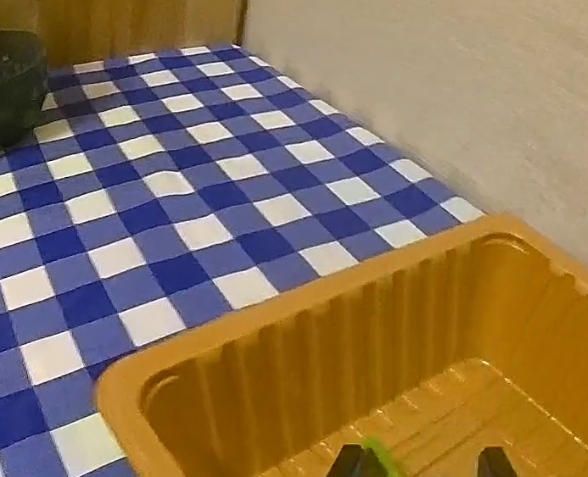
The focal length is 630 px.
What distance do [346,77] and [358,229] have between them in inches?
7.24

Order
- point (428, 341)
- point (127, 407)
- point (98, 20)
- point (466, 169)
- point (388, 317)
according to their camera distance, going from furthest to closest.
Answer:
point (98, 20)
point (466, 169)
point (428, 341)
point (388, 317)
point (127, 407)

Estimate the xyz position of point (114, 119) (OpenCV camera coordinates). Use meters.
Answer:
(-0.146, -0.096, 0.488)

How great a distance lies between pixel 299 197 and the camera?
1.379ft

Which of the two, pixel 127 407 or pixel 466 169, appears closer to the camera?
pixel 127 407

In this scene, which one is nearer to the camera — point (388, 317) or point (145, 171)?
point (388, 317)

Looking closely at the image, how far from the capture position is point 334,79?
540 millimetres

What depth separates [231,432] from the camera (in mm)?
234

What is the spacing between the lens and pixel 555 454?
263 mm

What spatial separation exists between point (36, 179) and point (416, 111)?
280mm

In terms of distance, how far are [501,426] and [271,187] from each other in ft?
0.734

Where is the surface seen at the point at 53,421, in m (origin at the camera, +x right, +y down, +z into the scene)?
(-0.112, 0.078, 0.263)

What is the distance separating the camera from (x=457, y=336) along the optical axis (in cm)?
30.0

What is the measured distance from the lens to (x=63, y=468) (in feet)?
0.799

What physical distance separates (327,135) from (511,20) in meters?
0.173

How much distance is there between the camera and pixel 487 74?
39.9cm

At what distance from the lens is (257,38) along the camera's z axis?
2.053 feet

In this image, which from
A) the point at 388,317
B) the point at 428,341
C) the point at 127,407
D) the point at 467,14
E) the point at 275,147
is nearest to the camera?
the point at 127,407

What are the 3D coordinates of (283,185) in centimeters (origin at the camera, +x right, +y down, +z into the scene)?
(-0.7, -3.6, 42.8)

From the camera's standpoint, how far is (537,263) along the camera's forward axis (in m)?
0.284

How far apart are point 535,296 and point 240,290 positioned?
0.507ft

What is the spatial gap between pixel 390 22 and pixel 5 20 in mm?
285

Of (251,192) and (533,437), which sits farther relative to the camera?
(251,192)
